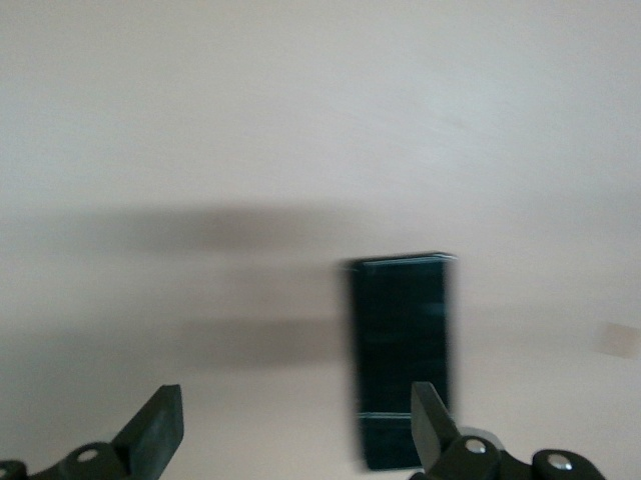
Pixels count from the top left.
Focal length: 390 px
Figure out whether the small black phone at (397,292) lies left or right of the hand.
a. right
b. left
a
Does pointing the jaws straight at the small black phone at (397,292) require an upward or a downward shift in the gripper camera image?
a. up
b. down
a
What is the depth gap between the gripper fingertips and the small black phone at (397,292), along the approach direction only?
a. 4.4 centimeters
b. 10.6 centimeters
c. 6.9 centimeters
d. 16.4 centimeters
b
